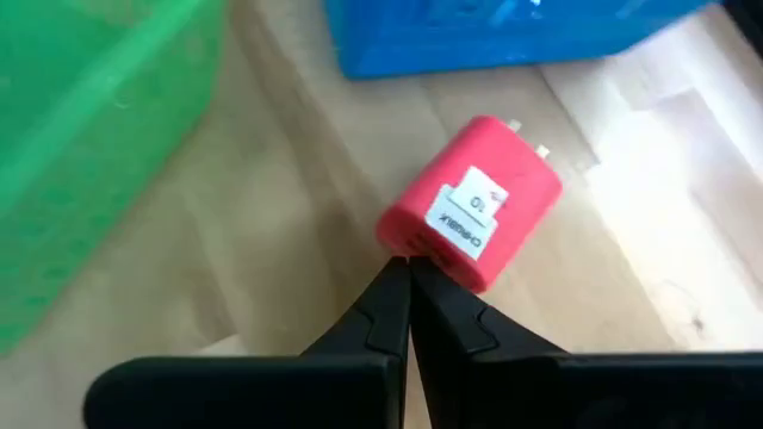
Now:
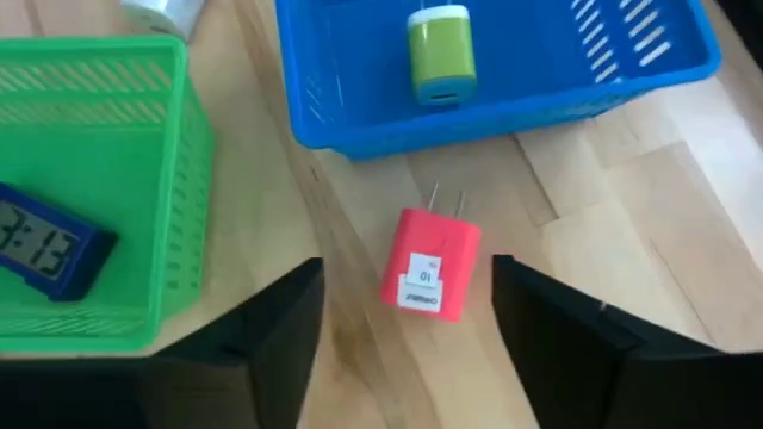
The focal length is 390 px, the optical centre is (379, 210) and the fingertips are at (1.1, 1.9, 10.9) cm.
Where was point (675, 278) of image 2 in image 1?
[725, 233]
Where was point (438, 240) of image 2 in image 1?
[512, 169]
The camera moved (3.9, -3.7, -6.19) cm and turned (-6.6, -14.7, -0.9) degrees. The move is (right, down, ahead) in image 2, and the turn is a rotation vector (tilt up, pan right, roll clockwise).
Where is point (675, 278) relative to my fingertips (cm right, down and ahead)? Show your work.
Match in image 1: (725, 233)
Lens distortion: small
Without the rotation = (725, 233) rotated by (6.6, 14.7, 0.9) degrees = (962, 196)
Disparity in x = 962 - 675 = 287 px
Pixels from centre = 962 - 379 = 583 px
Depth = (focal length · move right - pixels from centre · move ahead) / disparity = (390 · 3.9 - 583 · (-6.19)) / 287 = (1521 - (-3608.77)) / 287 = 5129.77 / 287 = 17.9 cm
Right of the camera ≈ 13.8 cm
Down from the camera ≈ 3.2 cm
Offset = (right, down, depth) - fingertips = (13.8, 3.2, 17.9) - (1.1, 1.9, 10.9) = (12.7, 1.3, 7.0) cm
Between the fingers? no
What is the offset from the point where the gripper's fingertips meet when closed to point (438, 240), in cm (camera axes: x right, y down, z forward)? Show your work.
Match in image 1: (512, 169)
Lens distortion: small
Without the rotation = (512, 169) rotated by (6.6, 14.7, 0.9) degrees = (643, 117)
Disparity in x = 643 - 438 = 205 px
Pixels from centre = 643 - 379 = 264 px
Depth = (focal length · move right - pixels from centre · move ahead) / disparity = (390 · 3.9 - 264 · (-6.19)) / 205 = (1521 - (-1634.16)) / 205 = 3155.16 / 205 = 15.4 cm
Right of the camera = (x - centre x) · depth / focal length = (438 - 379) · 15.4 / 390 = 2.3 cm
Down from the camera = (y - centre y) · depth / focal length = (240 - 210) · 15.4 / 390 = 1.2 cm
Offset = (right, down, depth) - fingertips = (2.3, 1.2, 15.4) - (1.1, 1.9, 10.9) = (1.2, -0.7, 4.5) cm
Between the fingers? no
